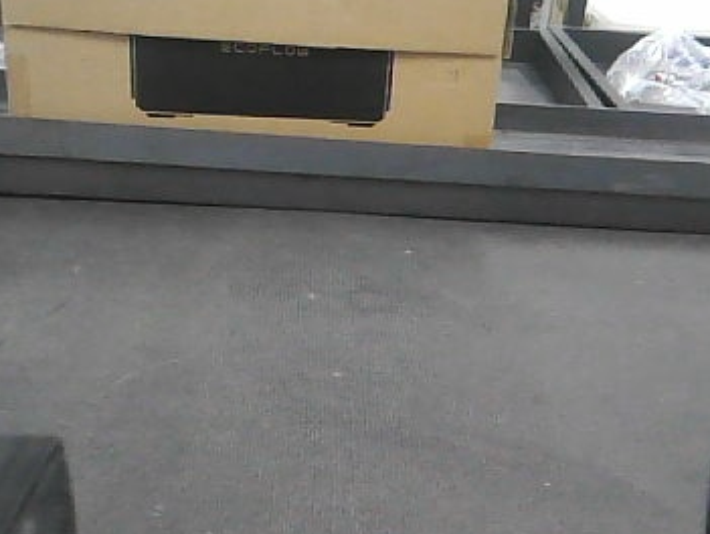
What's the camera depth reading for the dark bar at (466,154)?
Answer:
~932 mm
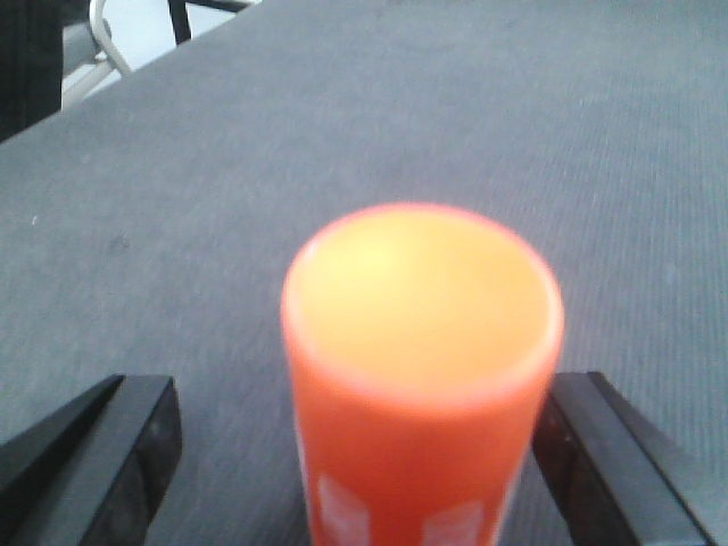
What's the camera depth reading for the bright orange plastic cylinder at (421,377)?
Answer:
~68 mm
